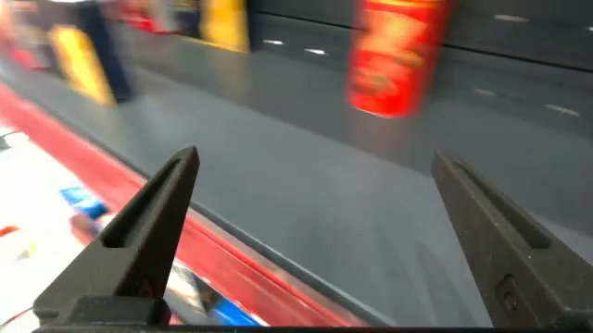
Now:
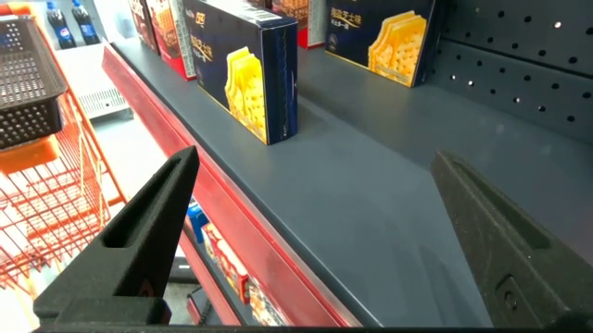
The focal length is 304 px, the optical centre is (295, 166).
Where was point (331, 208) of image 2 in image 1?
[163, 141]
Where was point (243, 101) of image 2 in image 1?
[88, 75]
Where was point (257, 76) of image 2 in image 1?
[88, 49]
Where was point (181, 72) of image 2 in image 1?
[36, 64]
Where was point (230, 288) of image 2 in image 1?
hidden
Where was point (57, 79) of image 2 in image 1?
out of view
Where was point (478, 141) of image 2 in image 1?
[291, 84]
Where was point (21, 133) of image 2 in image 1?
out of view
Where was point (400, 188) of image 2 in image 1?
[222, 120]
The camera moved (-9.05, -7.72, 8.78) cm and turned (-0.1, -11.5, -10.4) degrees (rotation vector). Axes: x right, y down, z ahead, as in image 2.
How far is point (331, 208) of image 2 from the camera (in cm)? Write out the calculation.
Same point in image 1: (163, 141)
Lens distortion: small
Without the rotation = (163, 141) rotated by (0.1, 11.5, 10.4) degrees = (236, 125)
Shift in x = 236 − 331 = -95 px
Pixels from centre = 236 − 295 = -59 px
Depth = (focal length × move right − pixels from centre × move ahead) ÷ shift = (304 × (-9.05) − (-59) × 8.78) ÷ (-95) = (-2751.2 − (-518.02)) ÷ (-95) = -2233.18 ÷ (-95) = 23.5 cm
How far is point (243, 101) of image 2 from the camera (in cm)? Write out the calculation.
Same point in image 1: (88, 75)
Lens distortion: small
Without the rotation = (88, 75) rotated by (0.1, 11.5, 10.4) degrees = (184, 56)
Shift in x = 184 − 243 = -59 px
Pixels from centre = 184 − 295 = -111 px
Depth = (focal length × move right − pixels from centre × move ahead) ÷ shift = (304 × (-9.05) − (-111) × 8.78) ÷ (-59) = (-2751.2 − (-974.58)) ÷ (-59) = -1776.62 ÷ (-59) = 30.1 cm
